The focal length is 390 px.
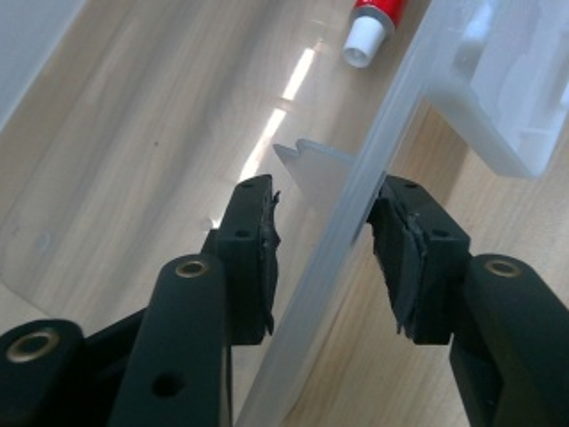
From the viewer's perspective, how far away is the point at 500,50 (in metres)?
0.094

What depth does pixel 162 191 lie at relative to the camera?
18.9cm

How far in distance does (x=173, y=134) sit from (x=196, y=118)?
0.046 ft

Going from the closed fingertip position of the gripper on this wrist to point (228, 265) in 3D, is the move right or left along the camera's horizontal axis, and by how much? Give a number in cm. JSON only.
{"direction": "left", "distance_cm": 2.5}

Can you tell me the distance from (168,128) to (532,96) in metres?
0.157

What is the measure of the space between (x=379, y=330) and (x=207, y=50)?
6.32 inches

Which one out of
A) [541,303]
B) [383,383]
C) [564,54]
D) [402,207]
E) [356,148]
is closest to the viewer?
[541,303]

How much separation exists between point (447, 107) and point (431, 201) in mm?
22

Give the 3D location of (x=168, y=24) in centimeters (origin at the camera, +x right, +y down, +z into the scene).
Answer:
(-6.3, -10.3, 21.2)

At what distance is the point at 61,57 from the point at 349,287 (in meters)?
0.204

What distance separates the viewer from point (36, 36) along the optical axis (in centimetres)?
22.9

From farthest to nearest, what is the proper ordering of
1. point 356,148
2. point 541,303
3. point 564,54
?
point 356,148, point 564,54, point 541,303

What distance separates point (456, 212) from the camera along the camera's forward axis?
156 millimetres

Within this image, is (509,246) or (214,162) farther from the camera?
(214,162)

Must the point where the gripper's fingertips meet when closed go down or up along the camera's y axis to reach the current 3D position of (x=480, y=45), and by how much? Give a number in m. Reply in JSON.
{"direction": "up", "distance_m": 0.039}

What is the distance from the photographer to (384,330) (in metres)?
0.152

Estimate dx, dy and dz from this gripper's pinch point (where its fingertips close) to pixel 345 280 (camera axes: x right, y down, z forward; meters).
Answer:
(0.012, 0.020, 0.047)

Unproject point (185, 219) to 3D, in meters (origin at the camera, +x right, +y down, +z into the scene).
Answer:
(-0.046, 0.003, 0.183)

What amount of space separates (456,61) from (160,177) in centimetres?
15.0

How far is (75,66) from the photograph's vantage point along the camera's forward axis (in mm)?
218

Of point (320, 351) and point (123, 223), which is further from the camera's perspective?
point (123, 223)

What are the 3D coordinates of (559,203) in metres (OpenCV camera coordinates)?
(0.109, -0.004, 0.148)

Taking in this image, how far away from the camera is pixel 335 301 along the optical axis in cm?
15.9

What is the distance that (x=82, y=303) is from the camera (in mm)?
184

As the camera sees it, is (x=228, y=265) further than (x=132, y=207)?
No

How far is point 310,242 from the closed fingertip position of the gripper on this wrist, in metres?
0.054

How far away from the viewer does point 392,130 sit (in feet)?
0.246
